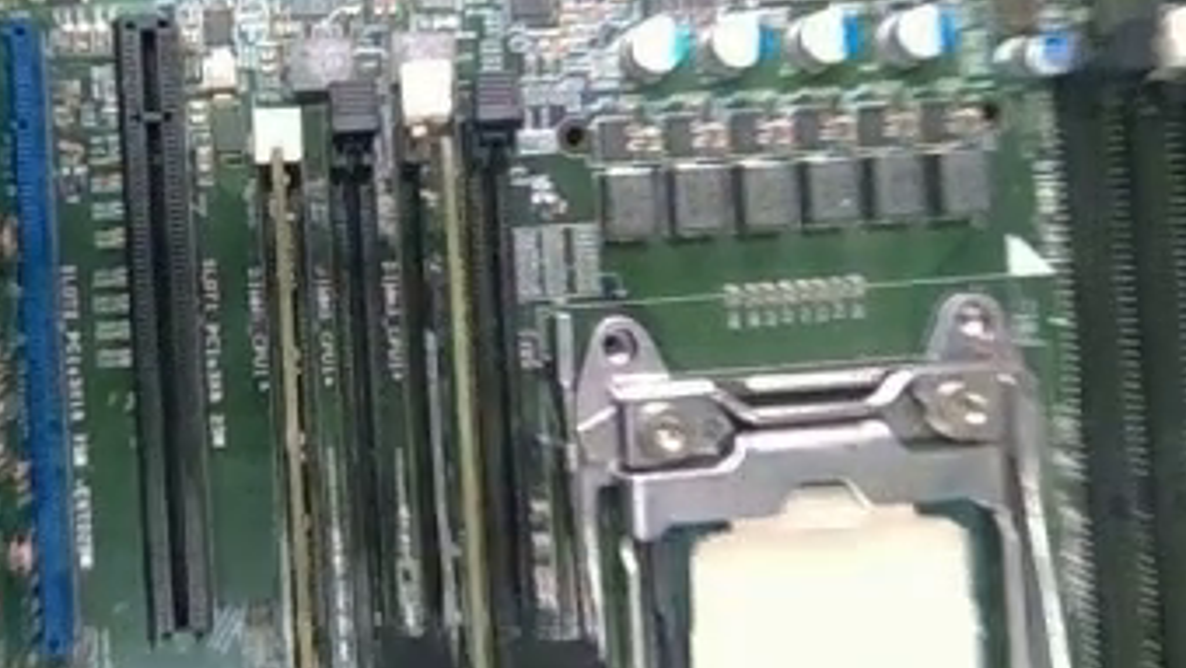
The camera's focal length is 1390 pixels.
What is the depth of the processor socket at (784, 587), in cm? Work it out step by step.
Real size ~ 7.2 cm
Edge pixels: (593, 597), (1054, 573)
Size in pixels = sqrt((1054 - 593)**2 + (597 - 573)**2) = 462 px
Depth = focal length * real size / size in pixels = 1390 * 7.2 / 462 = 21.7 cm
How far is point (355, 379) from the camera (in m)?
0.206
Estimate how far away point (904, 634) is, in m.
0.206
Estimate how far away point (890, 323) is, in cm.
21.4
